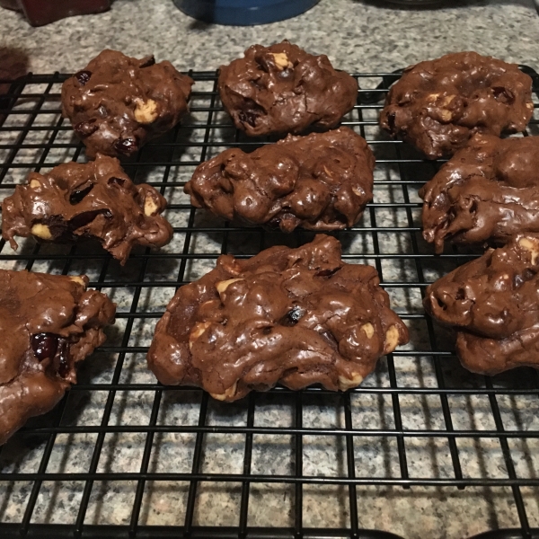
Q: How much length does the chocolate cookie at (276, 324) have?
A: approx. 8.8cm
